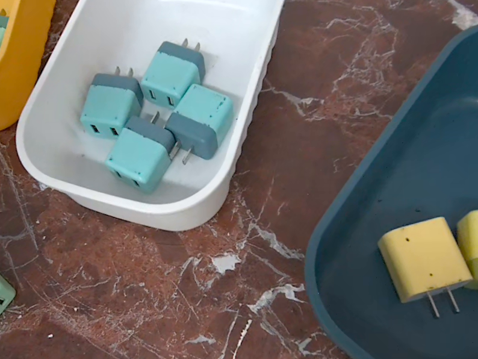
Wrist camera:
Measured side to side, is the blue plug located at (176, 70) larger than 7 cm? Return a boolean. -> false
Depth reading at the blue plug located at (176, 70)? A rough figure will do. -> 34 cm
